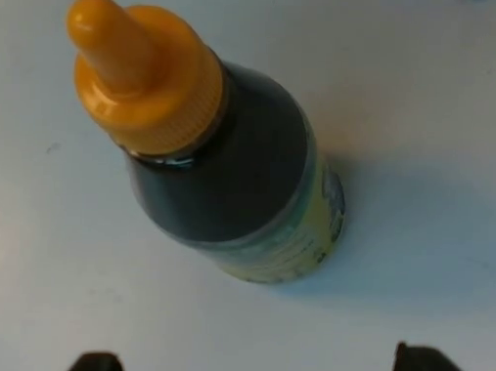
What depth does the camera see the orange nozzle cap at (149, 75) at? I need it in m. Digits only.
0.202
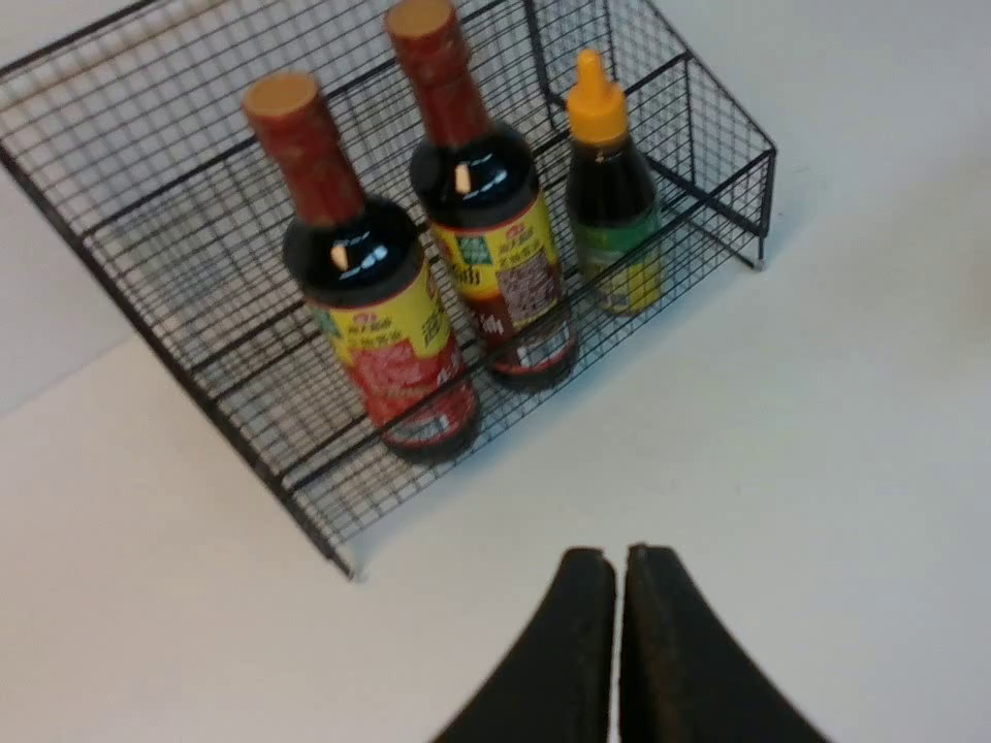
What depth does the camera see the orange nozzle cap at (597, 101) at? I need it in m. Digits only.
0.482
